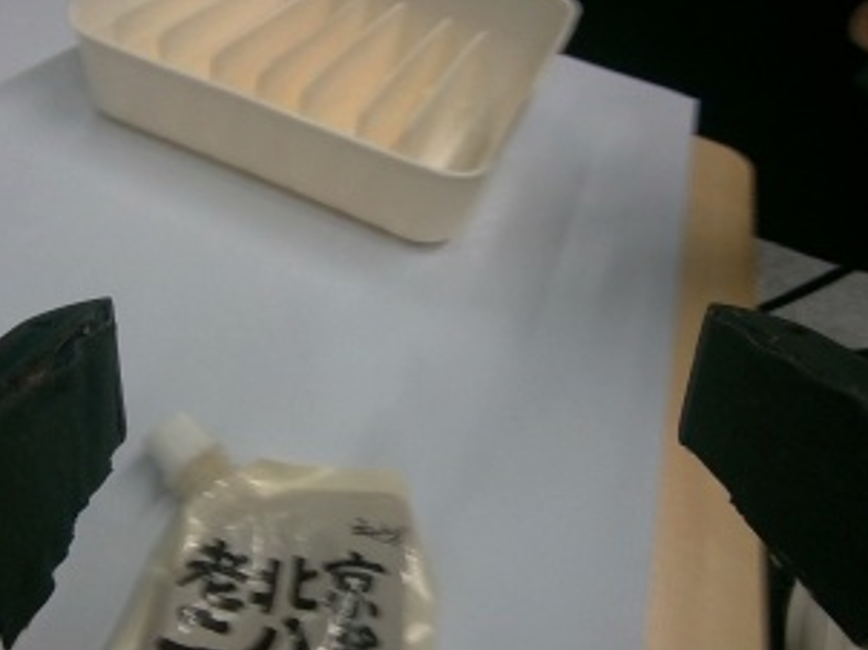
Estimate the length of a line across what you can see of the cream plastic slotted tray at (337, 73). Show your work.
Actual size ≈ 23.0 cm
Opposite edges: (96, 102), (524, 102)
Apparent size = 524 - 96 = 428 px
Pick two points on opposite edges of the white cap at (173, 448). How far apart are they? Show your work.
Actual size ≈ 1.7 cm
Opposite edges: (156, 463), (198, 427)
Apparent size = √((198 - 156)² + (463 - 427)²) = 55 px
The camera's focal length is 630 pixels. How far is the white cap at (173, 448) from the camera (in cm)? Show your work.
Distance = focal length × actual size / apparent size = 630 × 1.7 / 55 = 19.5 cm
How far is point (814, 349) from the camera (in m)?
0.073
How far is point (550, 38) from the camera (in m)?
0.320
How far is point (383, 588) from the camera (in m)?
0.181
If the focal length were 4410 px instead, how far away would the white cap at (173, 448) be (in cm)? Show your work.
Distance = focal length × actual size / apparent size = 4410 × 1.7 / 55 = 136.3 cm
